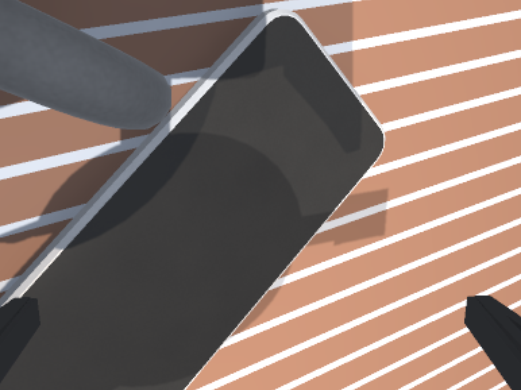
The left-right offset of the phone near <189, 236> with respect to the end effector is 2 cm left.
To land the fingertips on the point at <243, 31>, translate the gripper 0 cm left, 7 cm up and 6 cm forward.
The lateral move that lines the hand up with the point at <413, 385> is 8 cm right.
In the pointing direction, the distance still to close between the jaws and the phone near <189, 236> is 4 cm.
